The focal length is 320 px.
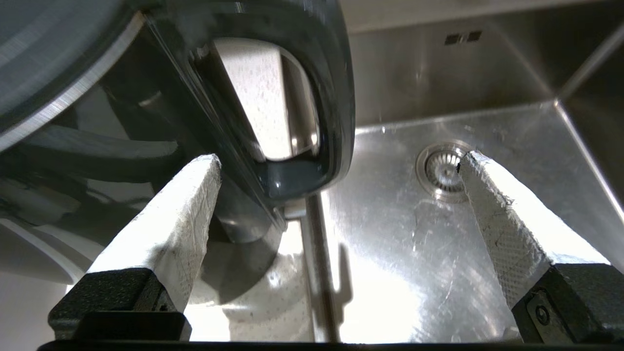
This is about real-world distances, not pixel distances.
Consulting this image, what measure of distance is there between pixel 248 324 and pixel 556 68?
0.582m

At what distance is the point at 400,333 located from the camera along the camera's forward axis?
448 millimetres

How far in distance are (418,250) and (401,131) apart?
0.700 ft

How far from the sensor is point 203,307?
0.259 m

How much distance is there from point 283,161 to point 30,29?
148 millimetres

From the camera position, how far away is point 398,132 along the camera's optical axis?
574 mm

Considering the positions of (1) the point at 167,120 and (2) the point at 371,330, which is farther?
(2) the point at 371,330

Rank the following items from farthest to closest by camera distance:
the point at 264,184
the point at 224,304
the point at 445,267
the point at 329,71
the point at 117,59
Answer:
the point at 445,267
the point at 224,304
the point at 264,184
the point at 329,71
the point at 117,59

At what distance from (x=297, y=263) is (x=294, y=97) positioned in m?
0.202

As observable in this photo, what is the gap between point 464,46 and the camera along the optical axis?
0.444 metres

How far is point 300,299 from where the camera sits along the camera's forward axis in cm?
26.0

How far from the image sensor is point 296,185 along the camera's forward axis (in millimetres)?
196

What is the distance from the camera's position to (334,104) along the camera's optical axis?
126mm

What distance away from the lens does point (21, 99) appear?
0.070 m

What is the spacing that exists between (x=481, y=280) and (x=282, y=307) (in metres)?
0.348

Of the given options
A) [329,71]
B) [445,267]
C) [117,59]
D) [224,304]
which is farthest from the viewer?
[445,267]

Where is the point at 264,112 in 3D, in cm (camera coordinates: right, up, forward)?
(-5.3, 7.1, 33.9)

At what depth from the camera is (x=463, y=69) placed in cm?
48.3

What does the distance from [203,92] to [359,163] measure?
0.445m

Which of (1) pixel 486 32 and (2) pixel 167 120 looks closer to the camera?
(2) pixel 167 120

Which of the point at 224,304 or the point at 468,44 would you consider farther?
the point at 468,44

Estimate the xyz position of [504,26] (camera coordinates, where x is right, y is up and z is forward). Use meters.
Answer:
(0.254, 0.205, 0.422)

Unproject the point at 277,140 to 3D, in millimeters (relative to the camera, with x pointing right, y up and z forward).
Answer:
(-37, 39, 325)
